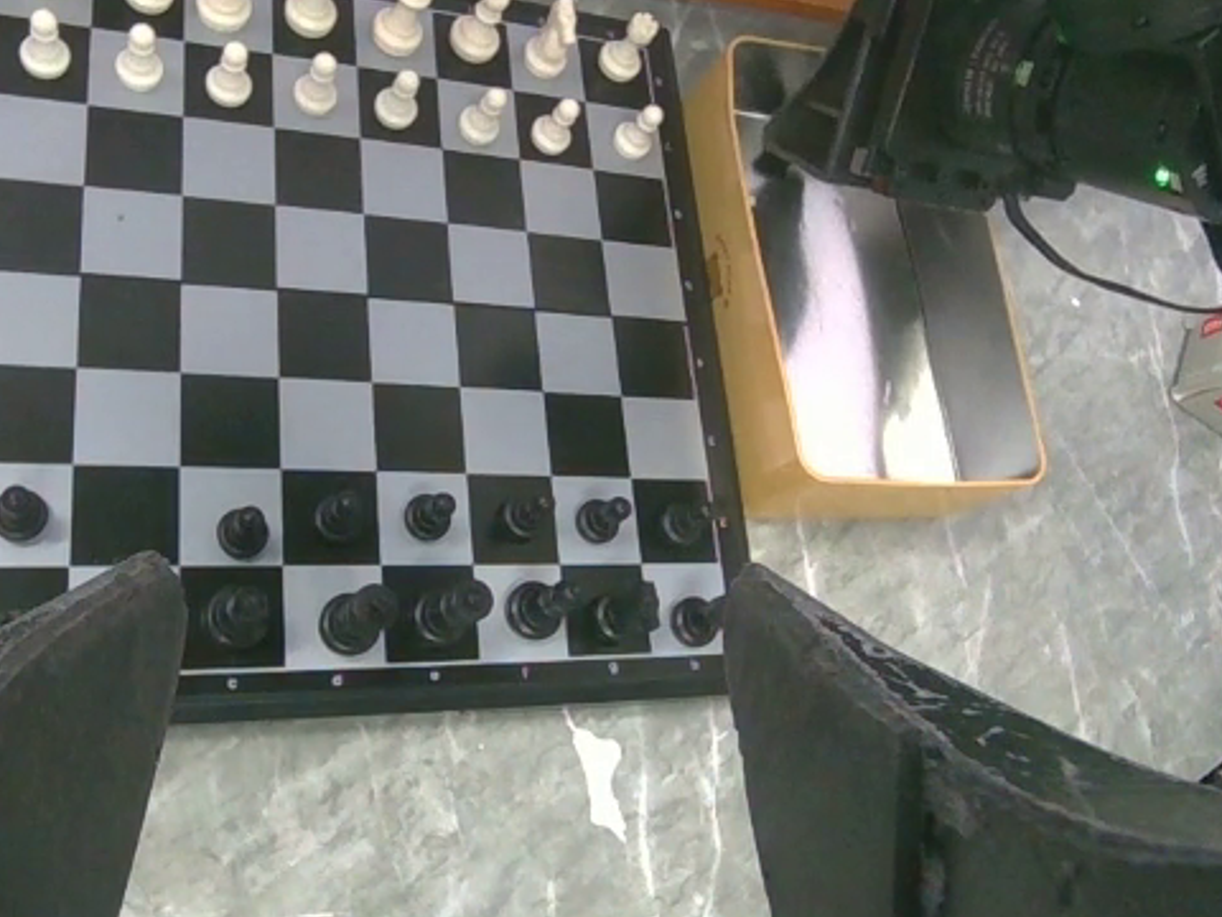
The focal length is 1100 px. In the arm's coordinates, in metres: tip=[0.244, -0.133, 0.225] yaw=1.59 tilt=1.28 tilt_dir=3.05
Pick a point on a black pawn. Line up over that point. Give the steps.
Black pawn: at (21, 510)
Where the gripper would land: (233, 741)
Error right in the picture ~ -0.070 m
Error up in the picture ~ 0.060 m
Picture right, in the arm's axes = (cos(yaw), sin(yaw)) = (cos(1.59), sin(1.59)) = (-0.019, 1.000)
Picture up, in the arm's axes = (-sin(yaw), cos(yaw)) = (-1.000, -0.019)
Move = error right * picture right + error up * picture up = -0.070 * (-0.019, 1.000) + 0.060 * (-1.000, -0.019) = (-0.059, -0.071) m
Target = tip + move = (0.244, -0.133) + (-0.059, -0.071) = (0.185, -0.204) m
Length of the move = sqrt((-0.059)**2 + (-0.071)**2) = 0.092 m
Lined up before the move (within 0.02 m)? 0.092 >= 0.02, so no
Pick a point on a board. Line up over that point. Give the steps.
Board: at (268, 306)
Where the gripper would land: (233, 741)
Error right in the picture ~ -0.004 m
Error up in the picture ~ 0.141 m
Picture right, in the arm's axes = (cos(yaw), sin(yaw)) = (cos(1.59), sin(1.59)) = (-0.019, 1.000)
Picture up, in the arm's axes = (-sin(yaw), cos(yaw)) = (-1.000, -0.019)
Move = error right * picture right + error up * picture up = -0.004 * (-0.019, 1.000) + 0.141 * (-1.000, -0.019) = (-0.141, -0.007) m
Target = tip + move = (0.244, -0.133) + (-0.141, -0.007) = (0.103, -0.140) m
Length of the move = sqrt((-0.141)**2 + (-0.007)**2) = 0.141 m
Lined up before the move (within 0.02 m)? 0.141 >= 0.02, so no
